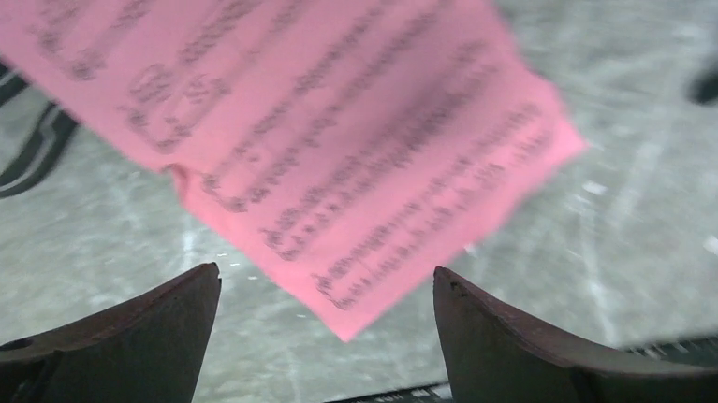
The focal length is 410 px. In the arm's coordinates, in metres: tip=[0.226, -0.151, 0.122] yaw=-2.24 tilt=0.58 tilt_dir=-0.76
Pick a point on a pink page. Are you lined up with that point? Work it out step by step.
Pink page: at (357, 130)
Going straight down, the gripper lands at: (321, 200)
Offset right in the picture ≈ 0.022 m
Offset up in the picture ≈ 0.043 m
Picture right, in the arm's axes = (cos(yaw), sin(yaw)) = (cos(-2.24), sin(-2.24)) = (-0.620, -0.784)
Picture up, in the arm's axes = (-sin(yaw), cos(yaw)) = (0.784, -0.620)
Move = offset right × picture right + offset up × picture up = 0.022 × (-0.620, -0.784) + 0.043 × (0.784, -0.620) = (0.020, -0.044) m
New position = tip + move = (0.226, -0.151) + (0.020, -0.044) = (0.246, -0.195) m
Length of the move = √(0.020² + (-0.044)²) = 0.048 m
Lined up (within 0.02 m)? 0.048 ≥ 0.02, so no
